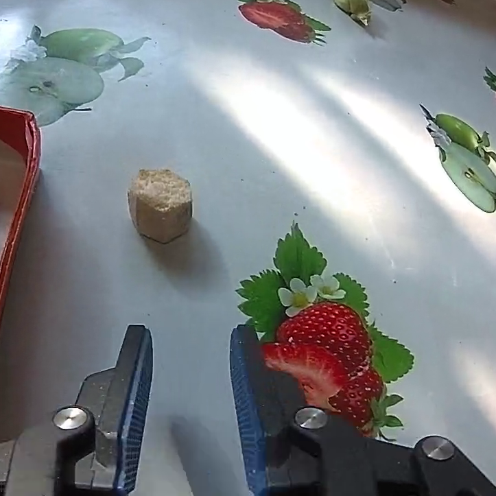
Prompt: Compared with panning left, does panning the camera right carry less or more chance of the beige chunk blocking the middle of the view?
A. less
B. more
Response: A

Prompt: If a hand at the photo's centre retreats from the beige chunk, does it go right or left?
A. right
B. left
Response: A

